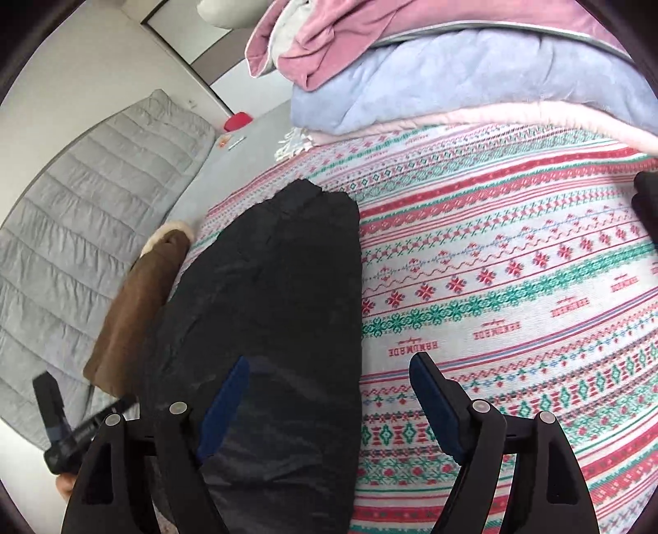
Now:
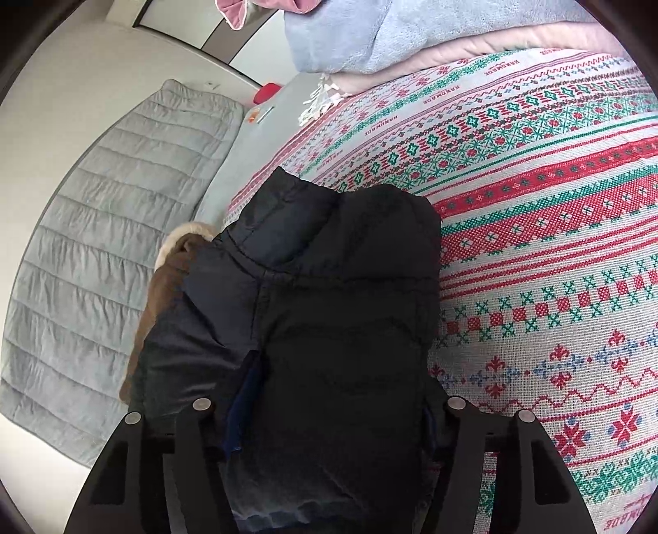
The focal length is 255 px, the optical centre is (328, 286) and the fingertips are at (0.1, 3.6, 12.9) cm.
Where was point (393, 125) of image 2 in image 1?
[344, 171]
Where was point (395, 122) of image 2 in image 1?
[345, 169]
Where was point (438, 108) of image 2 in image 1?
[372, 163]
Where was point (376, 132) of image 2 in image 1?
[333, 174]
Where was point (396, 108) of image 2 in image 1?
[347, 160]
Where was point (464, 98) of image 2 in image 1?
[388, 158]
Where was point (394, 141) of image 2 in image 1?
[343, 180]
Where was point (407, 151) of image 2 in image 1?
[350, 187]
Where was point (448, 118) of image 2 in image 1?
[375, 170]
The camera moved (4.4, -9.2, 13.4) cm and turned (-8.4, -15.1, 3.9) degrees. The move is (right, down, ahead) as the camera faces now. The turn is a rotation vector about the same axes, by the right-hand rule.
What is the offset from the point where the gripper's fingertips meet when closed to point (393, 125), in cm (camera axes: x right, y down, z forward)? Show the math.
Same point in image 1: (344, 171)
Lens distortion: too large to triangulate
Depth ~ 20.2 cm
Right of the camera ~ 6.2 cm
Down from the camera ~ -15.5 cm
From the fingertips = (right, down, depth) - fingertips = (6.2, -15.5, 20.2) - (0.1, 3.6, 12.9) = (6.1, -19.1, 7.3) cm
Between the fingers? no
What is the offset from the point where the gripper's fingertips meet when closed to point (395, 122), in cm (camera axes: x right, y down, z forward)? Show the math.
Same point in image 1: (345, 169)
Lens distortion: too large to triangulate
Depth ~ 20.1 cm
Right of the camera ~ 6.4 cm
Down from the camera ~ -15.8 cm
From the fingertips = (right, down, depth) - fingertips = (6.4, -15.8, 20.1) - (0.1, 3.6, 12.9) = (6.3, -19.4, 7.2) cm
Between the fingers? no
